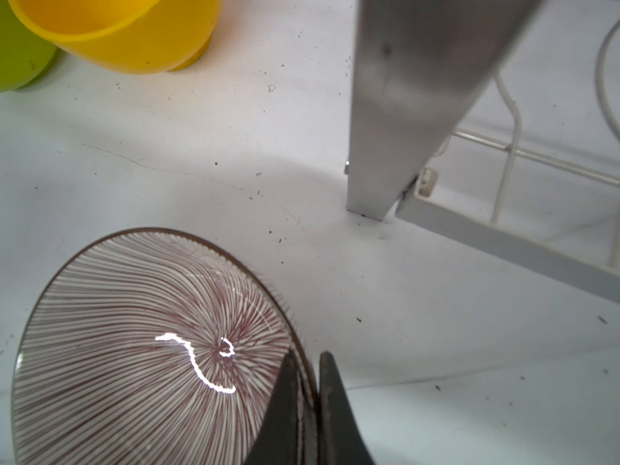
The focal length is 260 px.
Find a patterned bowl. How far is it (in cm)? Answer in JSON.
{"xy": [158, 336], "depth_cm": 12.6}
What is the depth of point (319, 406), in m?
0.075
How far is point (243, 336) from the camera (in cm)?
12.7
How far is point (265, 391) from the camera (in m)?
0.122
